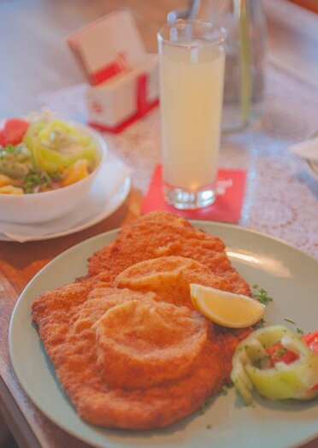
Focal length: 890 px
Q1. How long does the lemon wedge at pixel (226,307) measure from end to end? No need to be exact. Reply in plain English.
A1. Somewhere around 5 cm.

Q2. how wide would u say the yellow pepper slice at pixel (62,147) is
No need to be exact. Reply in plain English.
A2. About 6 cm.

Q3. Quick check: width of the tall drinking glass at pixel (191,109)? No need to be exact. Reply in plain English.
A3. Around 5 cm, I'd say.

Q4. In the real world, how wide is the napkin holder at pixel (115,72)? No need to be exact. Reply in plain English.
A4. Roughly 8 cm.

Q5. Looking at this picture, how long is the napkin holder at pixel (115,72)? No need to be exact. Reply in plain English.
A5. That's around 12 cm.

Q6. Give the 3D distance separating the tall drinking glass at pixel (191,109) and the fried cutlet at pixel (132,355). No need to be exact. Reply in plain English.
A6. Around 27 cm.

